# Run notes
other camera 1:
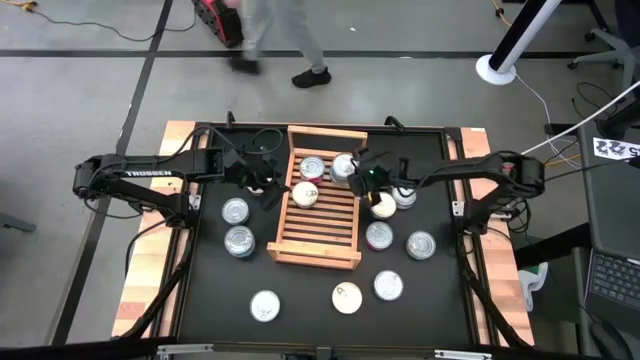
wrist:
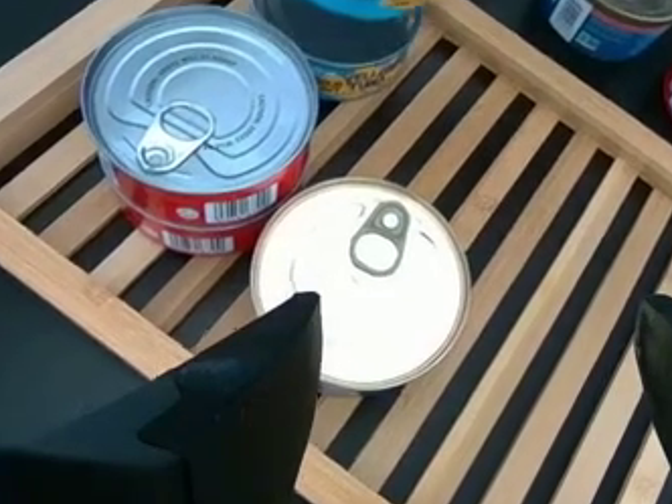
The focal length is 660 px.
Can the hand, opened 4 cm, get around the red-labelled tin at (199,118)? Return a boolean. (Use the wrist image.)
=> False
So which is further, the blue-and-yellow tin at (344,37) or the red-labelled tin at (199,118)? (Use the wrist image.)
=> Of the blue-and-yellow tin at (344,37) and the red-labelled tin at (199,118), the more distant from the viewpoint is the blue-and-yellow tin.
